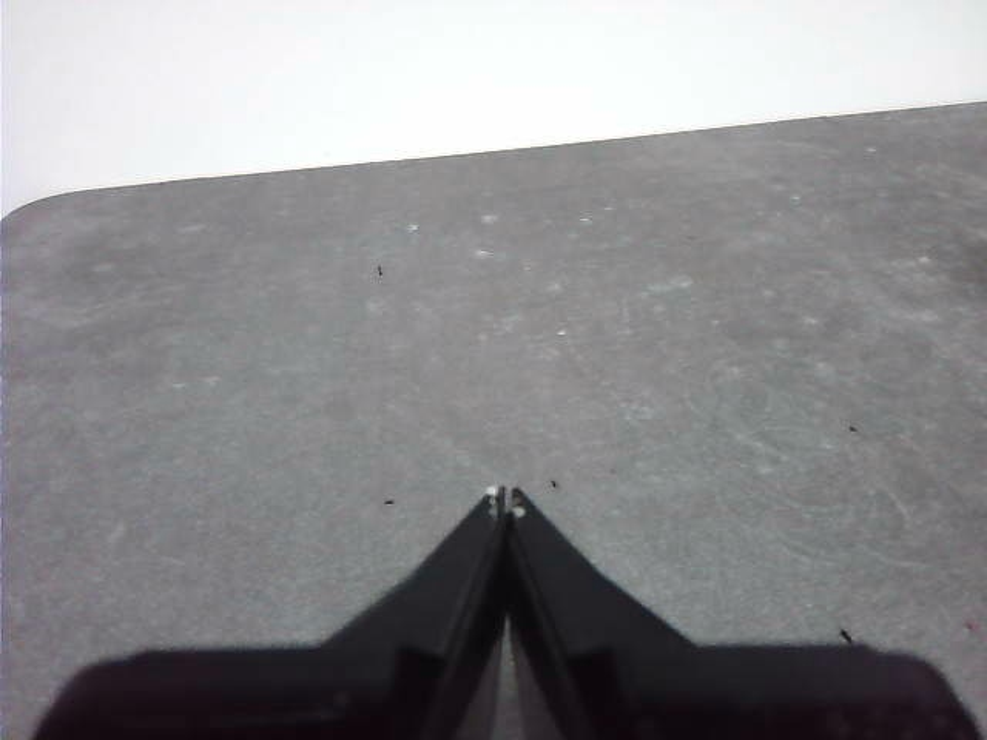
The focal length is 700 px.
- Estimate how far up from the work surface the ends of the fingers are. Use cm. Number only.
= 12.0
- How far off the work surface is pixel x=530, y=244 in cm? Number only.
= 0.0
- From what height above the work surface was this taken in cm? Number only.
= 21.5
